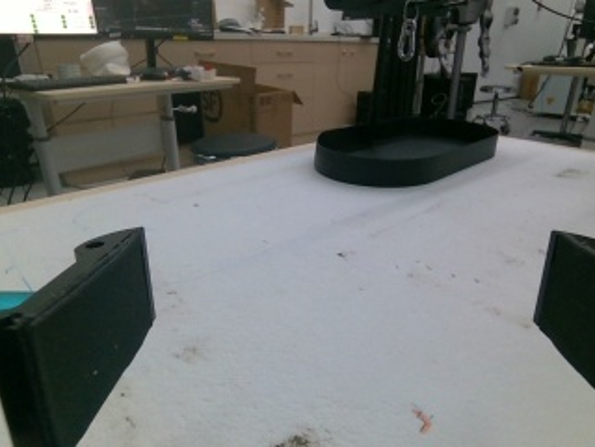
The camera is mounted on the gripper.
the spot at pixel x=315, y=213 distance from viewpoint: 35.3 centimetres
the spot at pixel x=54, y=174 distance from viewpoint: 163.2 centimetres
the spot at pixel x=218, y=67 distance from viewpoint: 227.1 centimetres
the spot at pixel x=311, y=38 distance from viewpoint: 293.9 centimetres
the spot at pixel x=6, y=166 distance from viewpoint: 213.1 centimetres
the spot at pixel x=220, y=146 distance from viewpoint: 138.8 centimetres
